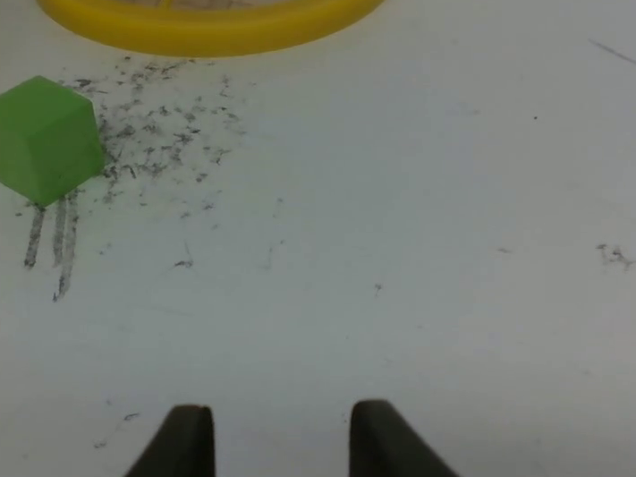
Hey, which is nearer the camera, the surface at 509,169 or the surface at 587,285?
Pretty sure it's the surface at 587,285.
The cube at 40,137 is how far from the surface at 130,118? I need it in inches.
Around 2.8 in, point to point.
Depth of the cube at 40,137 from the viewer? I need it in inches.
Close to 12.2 in.
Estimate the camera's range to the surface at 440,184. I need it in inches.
Approximately 13.4 in.
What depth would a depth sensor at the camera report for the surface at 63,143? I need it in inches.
It's 12.6 in away.
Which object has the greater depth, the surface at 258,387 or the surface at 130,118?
The surface at 130,118 is more distant.
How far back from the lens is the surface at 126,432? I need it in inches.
I'd estimate 9.7 in.
